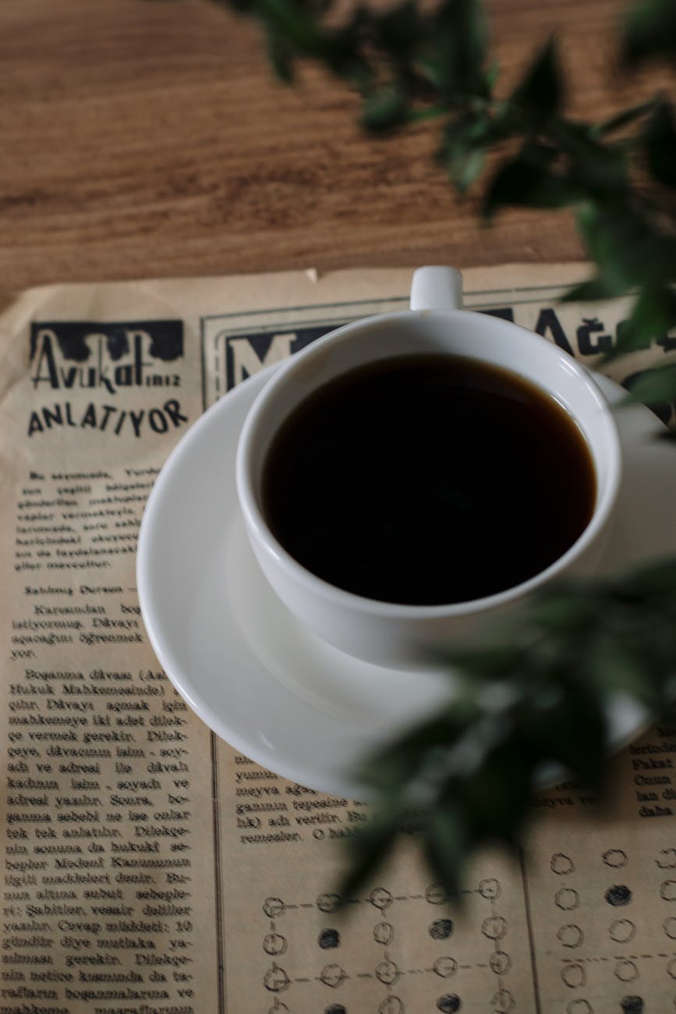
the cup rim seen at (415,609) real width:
90 mm
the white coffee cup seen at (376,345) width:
93 mm
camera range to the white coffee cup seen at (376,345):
398 mm
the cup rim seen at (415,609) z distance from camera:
342 mm
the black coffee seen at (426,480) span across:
87 mm
